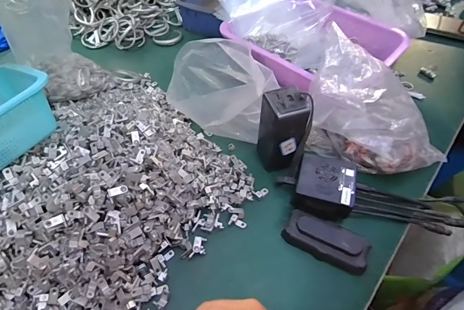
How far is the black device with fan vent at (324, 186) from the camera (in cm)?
42.8
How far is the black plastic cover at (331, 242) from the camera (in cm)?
39.9
